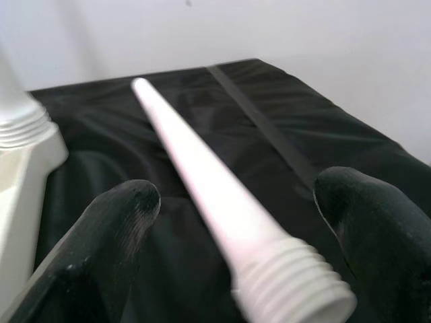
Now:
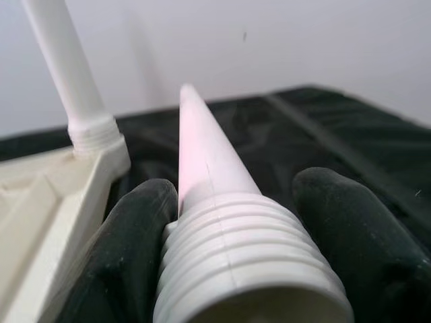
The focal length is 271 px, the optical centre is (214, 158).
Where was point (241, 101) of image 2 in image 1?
[184, 77]
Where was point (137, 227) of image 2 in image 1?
on the gripper
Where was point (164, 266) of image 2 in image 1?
moved
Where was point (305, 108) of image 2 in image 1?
[248, 89]
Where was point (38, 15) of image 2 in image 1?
out of view
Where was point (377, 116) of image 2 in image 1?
[312, 102]
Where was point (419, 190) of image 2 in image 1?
hidden
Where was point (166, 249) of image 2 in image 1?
moved
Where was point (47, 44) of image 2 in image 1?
out of view
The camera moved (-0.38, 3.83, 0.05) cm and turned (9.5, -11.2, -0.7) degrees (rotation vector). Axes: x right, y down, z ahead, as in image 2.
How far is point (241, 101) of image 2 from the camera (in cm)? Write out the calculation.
Match in image 1: (184, 77)
Lens distortion: small
Corrected for the turn = (184, 77) rotated by (-9.5, 11.2, 0.7) degrees = (238, 124)
Disparity in y = 124 - 101 = 23 px
Pixels from centre = 124 - 158 = -34 px
Depth = (focal length × move down - pixels from centre × move ahead) / disparity = (271 × 3.83 - (-34) × 0.05) / 23 = (1037.93 - (-1.7)) / 23 = 1039.63 / 23 = 45.2 cm
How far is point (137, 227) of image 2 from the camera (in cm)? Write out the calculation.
Match in image 1: it moves with the camera, so can't triangulate
Estimated depth ≈ 6.5 cm
